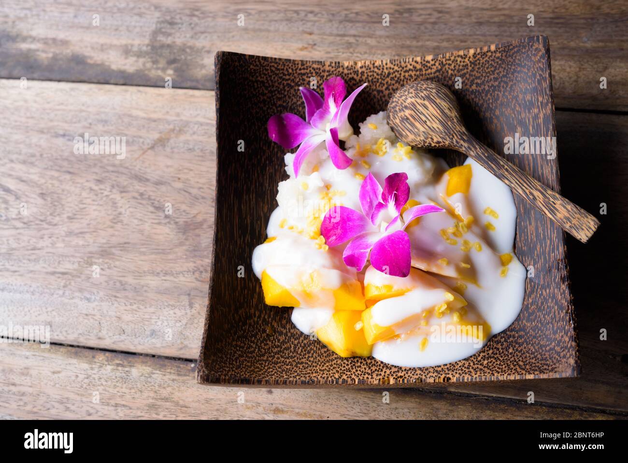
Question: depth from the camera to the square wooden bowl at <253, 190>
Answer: 51.1 centimetres

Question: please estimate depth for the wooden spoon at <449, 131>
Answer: 47.8 centimetres

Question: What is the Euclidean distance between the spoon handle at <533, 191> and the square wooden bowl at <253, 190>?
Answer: 16.6 centimetres

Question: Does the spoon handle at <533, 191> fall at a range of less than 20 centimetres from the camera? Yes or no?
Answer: no

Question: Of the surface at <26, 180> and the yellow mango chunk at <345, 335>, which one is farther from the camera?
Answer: the surface at <26, 180>

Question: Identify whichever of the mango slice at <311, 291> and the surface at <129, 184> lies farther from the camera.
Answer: the surface at <129, 184>

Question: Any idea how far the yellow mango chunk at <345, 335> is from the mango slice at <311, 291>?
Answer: 3.0 centimetres

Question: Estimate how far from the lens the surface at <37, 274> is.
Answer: 55.0 centimetres

